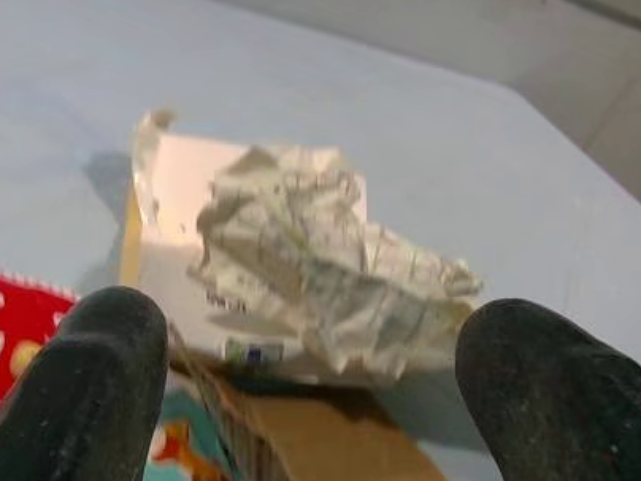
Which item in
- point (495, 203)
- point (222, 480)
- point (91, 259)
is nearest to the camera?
point (222, 480)

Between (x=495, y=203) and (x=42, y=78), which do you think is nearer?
(x=42, y=78)

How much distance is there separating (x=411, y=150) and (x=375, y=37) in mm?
408

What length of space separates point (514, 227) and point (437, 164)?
0.08 meters

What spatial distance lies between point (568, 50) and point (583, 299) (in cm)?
59.5

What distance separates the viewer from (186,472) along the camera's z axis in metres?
0.15

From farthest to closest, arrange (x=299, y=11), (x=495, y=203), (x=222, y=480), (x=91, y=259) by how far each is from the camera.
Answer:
(x=299, y=11) → (x=495, y=203) → (x=91, y=259) → (x=222, y=480)

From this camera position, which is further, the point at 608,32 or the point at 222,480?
the point at 608,32

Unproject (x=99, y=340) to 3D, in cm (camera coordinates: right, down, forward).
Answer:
(-2.6, 1.2, 7.5)

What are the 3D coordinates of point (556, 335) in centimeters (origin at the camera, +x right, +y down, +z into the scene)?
(3.0, 1.2, 8.5)

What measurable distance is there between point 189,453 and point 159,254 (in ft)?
0.27

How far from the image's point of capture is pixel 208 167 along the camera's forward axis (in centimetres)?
30.7

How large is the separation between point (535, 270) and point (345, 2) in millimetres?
566

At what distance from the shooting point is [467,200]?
451 mm

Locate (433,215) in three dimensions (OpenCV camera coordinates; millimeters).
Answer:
(70, -15, 408)

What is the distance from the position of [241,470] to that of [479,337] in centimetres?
9.1

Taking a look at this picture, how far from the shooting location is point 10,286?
189mm

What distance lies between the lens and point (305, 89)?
21.76 inches

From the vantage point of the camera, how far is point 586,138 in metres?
0.92

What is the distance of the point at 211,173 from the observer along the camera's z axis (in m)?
0.30

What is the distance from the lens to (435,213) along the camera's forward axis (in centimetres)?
41.1

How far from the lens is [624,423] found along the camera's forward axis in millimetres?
69

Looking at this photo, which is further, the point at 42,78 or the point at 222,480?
the point at 42,78
